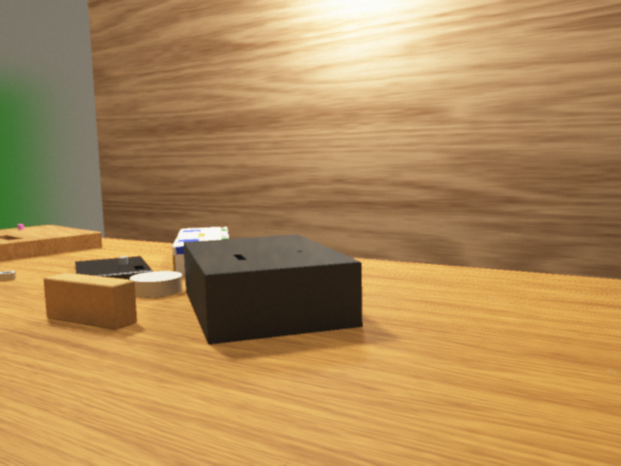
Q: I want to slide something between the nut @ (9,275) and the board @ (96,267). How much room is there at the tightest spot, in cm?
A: 5
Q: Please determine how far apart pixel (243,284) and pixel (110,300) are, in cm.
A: 9
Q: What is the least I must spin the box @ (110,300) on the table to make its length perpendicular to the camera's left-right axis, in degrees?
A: 61
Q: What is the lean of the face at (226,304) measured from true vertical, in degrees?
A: 0
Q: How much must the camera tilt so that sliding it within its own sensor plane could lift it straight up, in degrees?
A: 7
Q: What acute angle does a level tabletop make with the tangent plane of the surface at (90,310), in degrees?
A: 90
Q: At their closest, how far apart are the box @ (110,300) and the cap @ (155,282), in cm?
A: 5
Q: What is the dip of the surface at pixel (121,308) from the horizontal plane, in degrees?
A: 90
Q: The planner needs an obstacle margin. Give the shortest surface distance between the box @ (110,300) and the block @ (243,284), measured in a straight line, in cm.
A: 4
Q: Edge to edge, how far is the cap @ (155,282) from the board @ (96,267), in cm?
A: 3
